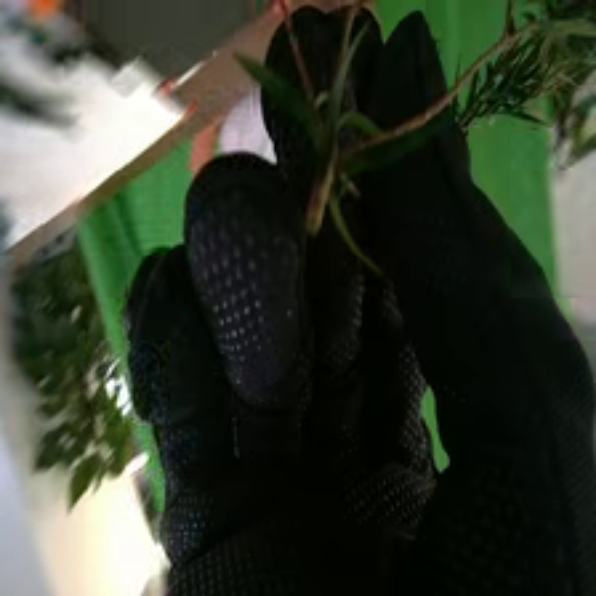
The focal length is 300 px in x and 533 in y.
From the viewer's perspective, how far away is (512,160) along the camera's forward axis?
61.8 centimetres

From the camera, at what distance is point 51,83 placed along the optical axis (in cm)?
15.5

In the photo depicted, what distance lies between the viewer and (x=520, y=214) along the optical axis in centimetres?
63.6
